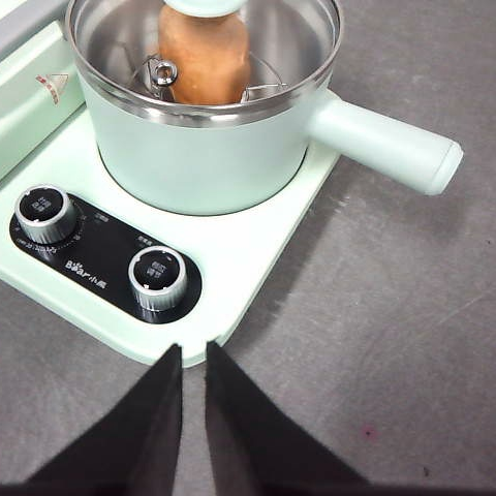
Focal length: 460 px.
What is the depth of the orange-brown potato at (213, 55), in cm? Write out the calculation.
Real span ≈ 5.1 cm
Opposite edges: (161, 55), (248, 55)
Span in the image = 248 − 161 = 87 px
Distance = focal length × real span ÷ span in the image = 460 × 5.1 ÷ 87 = 27.0 cm
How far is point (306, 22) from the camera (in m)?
0.289
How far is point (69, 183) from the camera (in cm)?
32.4
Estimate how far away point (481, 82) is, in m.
0.462
